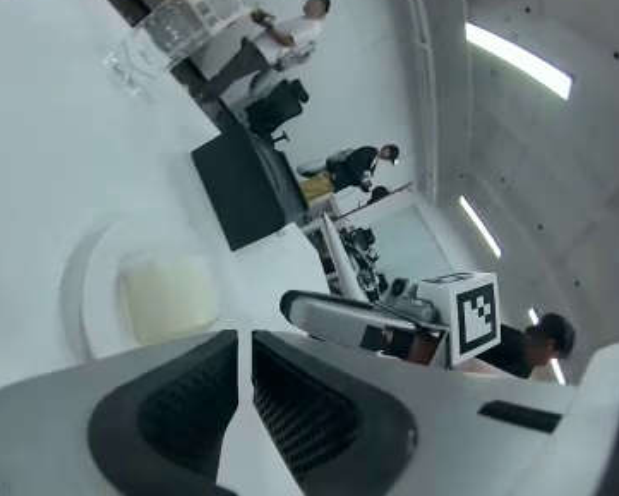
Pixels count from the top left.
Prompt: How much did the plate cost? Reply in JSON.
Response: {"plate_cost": null, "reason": "The price can't be told from the photo"}

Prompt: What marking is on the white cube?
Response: A black and white square fiducial marker

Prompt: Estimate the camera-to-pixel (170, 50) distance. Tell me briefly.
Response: 18.0 cm.

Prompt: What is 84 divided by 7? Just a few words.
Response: It is 12

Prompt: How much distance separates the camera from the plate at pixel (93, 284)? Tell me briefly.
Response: The depth is 11.8 cm.

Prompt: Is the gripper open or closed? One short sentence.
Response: The gripper is almost closed, with only a narrow gap between its fingers.

